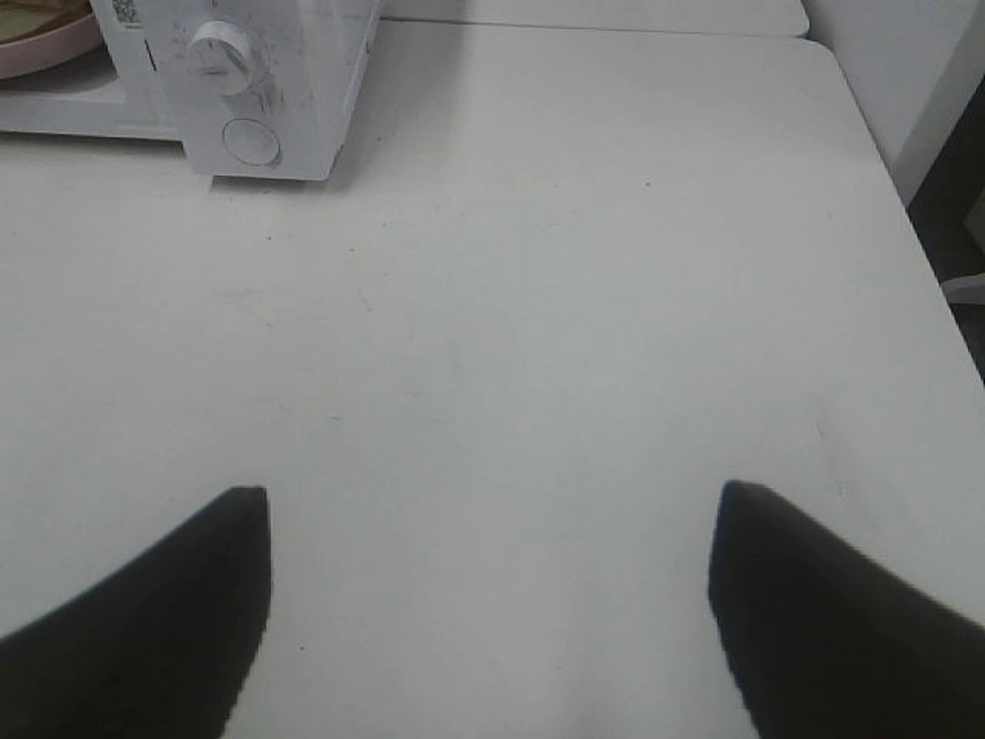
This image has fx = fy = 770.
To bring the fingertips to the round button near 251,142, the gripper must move 146 millimetres left, 14 millimetres up and 411 millimetres forward.
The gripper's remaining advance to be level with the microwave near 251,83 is 379 millimetres.
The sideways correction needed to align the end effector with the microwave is 133 millimetres left.
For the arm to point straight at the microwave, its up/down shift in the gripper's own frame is 51 millimetres up.
